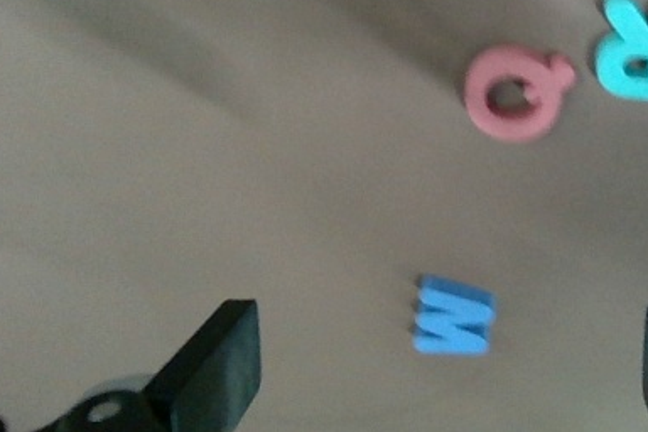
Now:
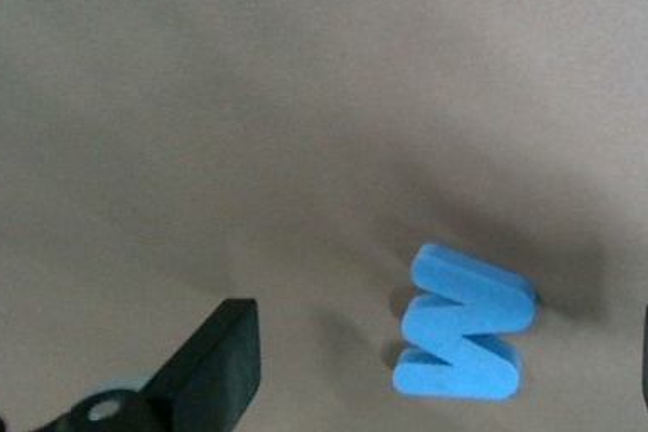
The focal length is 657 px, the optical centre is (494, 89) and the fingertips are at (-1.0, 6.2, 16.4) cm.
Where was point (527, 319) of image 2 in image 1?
[492, 318]
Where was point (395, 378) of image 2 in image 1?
[413, 344]
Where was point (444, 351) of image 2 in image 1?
[442, 332]
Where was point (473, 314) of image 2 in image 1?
[458, 316]
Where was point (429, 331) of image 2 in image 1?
[432, 323]
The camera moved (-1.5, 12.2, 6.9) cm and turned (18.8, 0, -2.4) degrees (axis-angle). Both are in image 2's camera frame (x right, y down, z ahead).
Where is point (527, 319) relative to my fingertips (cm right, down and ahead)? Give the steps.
Match in image 1: (492, 318)
Lens distortion: small
With the camera's turn undone = (492, 318) rotated by (-18.8, 0, 2.4) degrees = (475, 602)
Parallax in y = 602 - 319 = 283 px
Pixels from centre = 602 - 89 = 513 px
Depth = (focal length · move down - pixels from centre · move ahead) / parallax = (657 · 12.2 - 513 · 6.9) / 283 = (8015.4 - 3539.7) / 283 = 4475.7 / 283 = 15.8 cm
Right of the camera = (x - centre x) · depth / focal length = (527 - 494) · 15.8 / 657 = 0.8 cm
Down from the camera = (y - centre y) · depth / focal length = (319 - 89) · 15.8 / 657 = 5.5 cm
From the fingertips = (right, down, depth) - fingertips = (0.8, 5.5, 15.8) - (-1.0, 6.2, 16.4) = (1.8, -0.7, -0.6) cm
If I closed now, would that point be between the fingertips? yes
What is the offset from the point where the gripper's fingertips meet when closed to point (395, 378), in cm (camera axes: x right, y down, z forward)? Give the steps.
Match in image 1: (413, 344)
Lens distortion: small
With the camera's turn undone = (413, 344) rotated by (-18.8, 0, 2.4) degrees = (377, 636)
Parallax in y = 636 - 378 = 258 px
Pixels from centre = 636 - 89 = 547 px
Depth = (focal length · move down - pixels from centre · move ahead) / parallax = (657 · 12.2 - 547 · 6.9) / 258 = (8015.4 - 3774.3) / 258 = 4241.1 / 258 = 16.4 cm
Right of the camera = (x - centre x) · depth / focal length = (395 - 494) · 16.4 / 657 = -2.5 cm
Down from the camera = (y - centre y) · depth / focal length = (378 - 89) · 16.4 / 657 = 7.2 cm
From the fingertips = (right, down, depth) - fingertips = (-2.5, 7.2, 16.4) - (-1.0, 6.2, 16.4) = (-1.5, 1.0, 0.0) cm
If I closed now, would that point be between the fingertips? maybe
